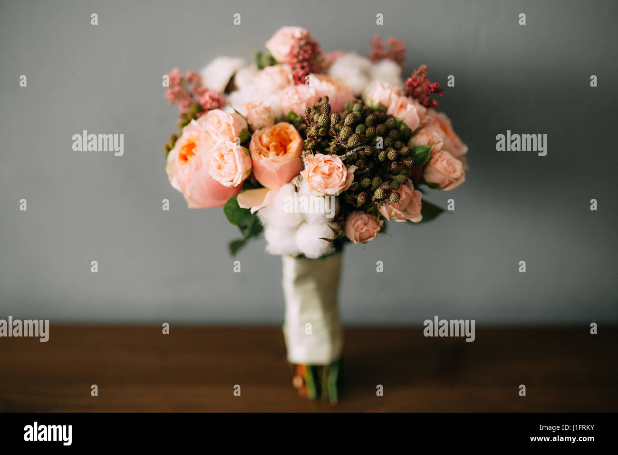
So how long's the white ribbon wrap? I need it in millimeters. 102mm.
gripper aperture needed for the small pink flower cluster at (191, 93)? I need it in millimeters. 39mm.
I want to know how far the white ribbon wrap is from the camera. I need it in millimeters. 458mm.
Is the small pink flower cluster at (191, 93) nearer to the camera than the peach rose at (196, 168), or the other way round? The peach rose.
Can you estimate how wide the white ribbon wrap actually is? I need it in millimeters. 51mm.
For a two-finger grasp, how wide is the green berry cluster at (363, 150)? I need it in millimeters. 95mm.
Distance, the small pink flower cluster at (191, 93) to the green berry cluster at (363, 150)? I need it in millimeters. 189mm.
